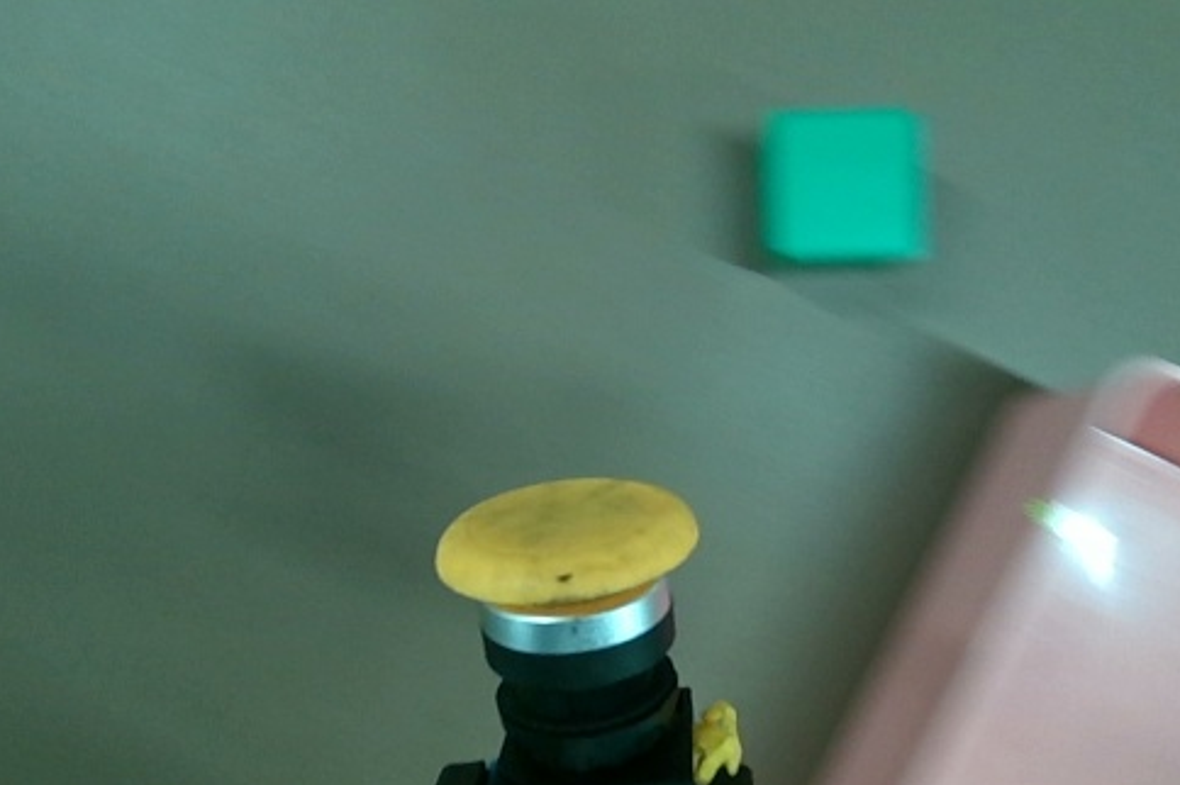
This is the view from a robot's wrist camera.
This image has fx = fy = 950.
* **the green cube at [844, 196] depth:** 32 centimeters
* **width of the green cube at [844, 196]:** 5 centimeters
